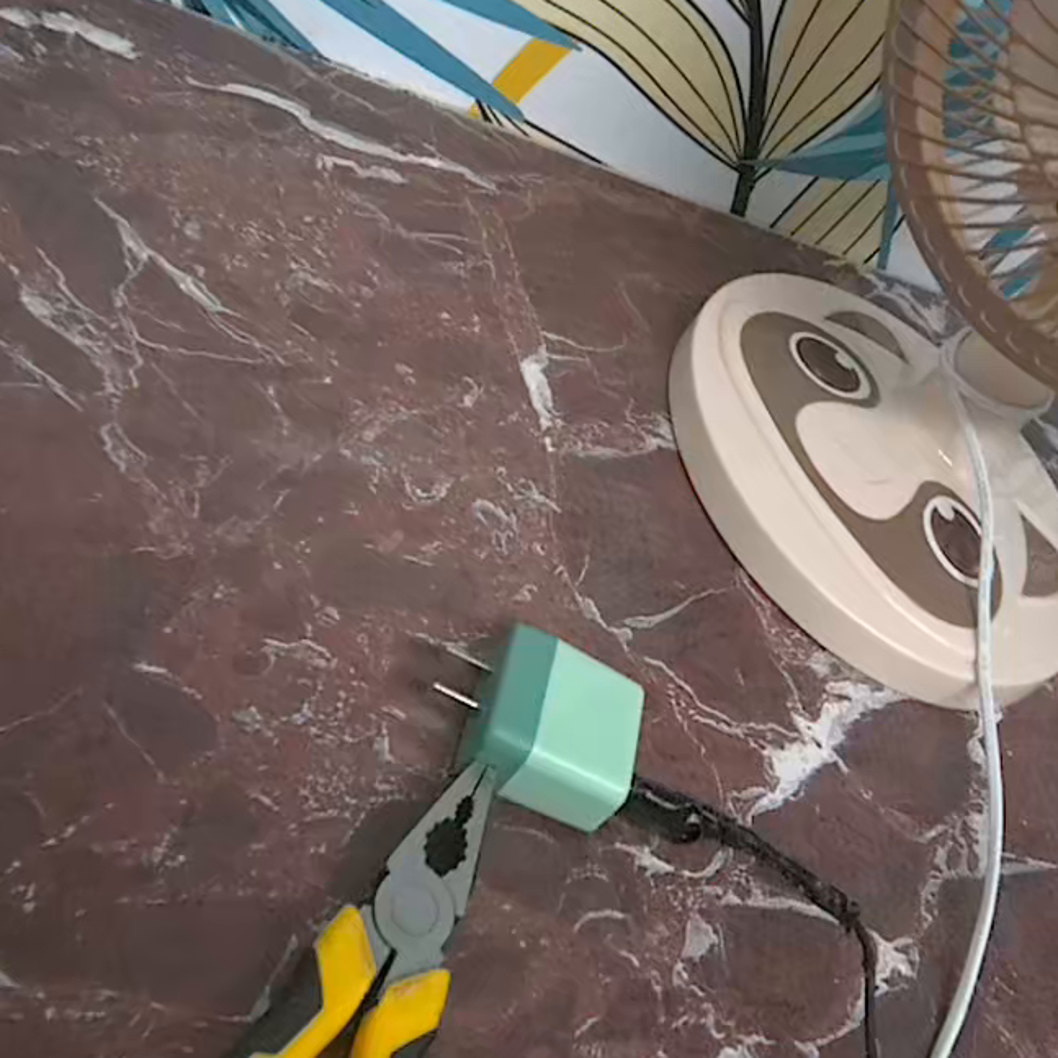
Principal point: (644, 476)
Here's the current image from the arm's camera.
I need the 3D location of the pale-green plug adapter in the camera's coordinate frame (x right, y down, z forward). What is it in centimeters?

(-2.5, 6.3, 30.9)

